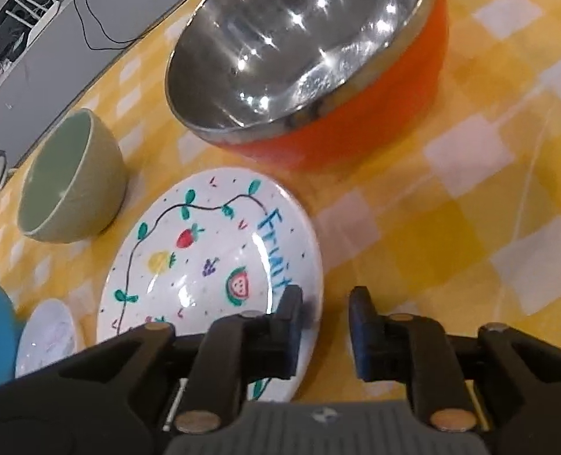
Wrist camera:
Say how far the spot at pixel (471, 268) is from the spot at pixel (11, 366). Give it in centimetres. 31.5 centimetres.
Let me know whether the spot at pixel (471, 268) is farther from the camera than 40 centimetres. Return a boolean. False
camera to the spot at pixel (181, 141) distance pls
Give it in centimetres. 28.3 centimetres.
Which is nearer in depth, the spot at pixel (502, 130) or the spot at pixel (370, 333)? The spot at pixel (370, 333).
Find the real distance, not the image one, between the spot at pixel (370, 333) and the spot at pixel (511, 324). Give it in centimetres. 7.4 centimetres.
